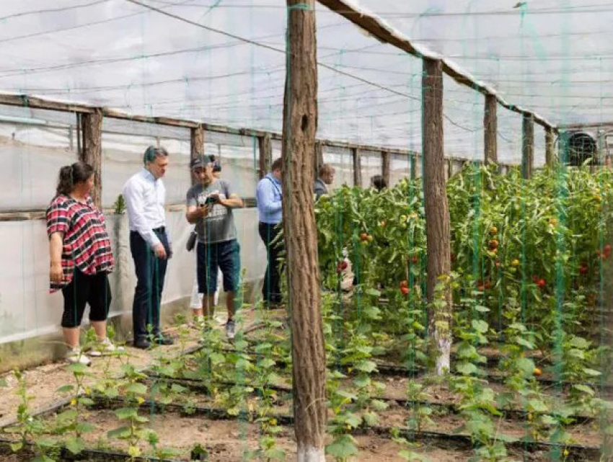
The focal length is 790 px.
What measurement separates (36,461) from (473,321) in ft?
6.67

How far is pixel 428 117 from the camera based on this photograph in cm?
457

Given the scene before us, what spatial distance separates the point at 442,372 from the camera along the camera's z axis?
452 centimetres

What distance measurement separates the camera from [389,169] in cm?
1412

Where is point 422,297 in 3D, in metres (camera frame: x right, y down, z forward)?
(0.80, 0.46, 5.45)

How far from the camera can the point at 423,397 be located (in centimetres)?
384

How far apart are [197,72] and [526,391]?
11.5 feet

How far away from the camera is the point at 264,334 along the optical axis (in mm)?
4816

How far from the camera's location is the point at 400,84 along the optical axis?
273 inches

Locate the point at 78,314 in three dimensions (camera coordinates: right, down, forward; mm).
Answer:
(-1536, 565, 5344)

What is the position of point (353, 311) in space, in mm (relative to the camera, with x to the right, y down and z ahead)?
(334, 566, 5598)

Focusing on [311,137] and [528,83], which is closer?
[311,137]

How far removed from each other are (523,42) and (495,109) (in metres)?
2.92

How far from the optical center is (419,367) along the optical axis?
16.3 feet

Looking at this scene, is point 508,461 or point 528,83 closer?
point 508,461

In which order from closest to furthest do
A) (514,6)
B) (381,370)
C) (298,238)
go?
(298,238), (514,6), (381,370)

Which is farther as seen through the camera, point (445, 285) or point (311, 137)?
point (445, 285)

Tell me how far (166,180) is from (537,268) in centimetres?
397

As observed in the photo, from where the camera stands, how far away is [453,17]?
4.05 m

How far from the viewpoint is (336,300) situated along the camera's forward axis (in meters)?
5.80

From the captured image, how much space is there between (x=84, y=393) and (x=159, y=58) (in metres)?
2.26

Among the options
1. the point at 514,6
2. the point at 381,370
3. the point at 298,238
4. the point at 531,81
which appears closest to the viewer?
the point at 298,238

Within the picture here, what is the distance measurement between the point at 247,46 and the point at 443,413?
2702 mm
